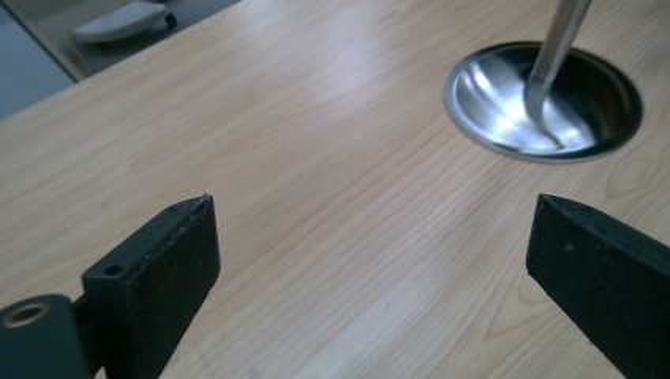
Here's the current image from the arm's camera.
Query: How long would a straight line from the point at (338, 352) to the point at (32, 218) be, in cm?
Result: ~28.5cm
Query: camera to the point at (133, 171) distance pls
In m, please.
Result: The camera is 0.306m from the point at (133, 171).
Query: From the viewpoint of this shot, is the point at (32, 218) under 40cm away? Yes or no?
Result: yes
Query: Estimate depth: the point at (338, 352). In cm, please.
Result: 19.7cm or so.
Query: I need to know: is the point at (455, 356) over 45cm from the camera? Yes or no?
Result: no
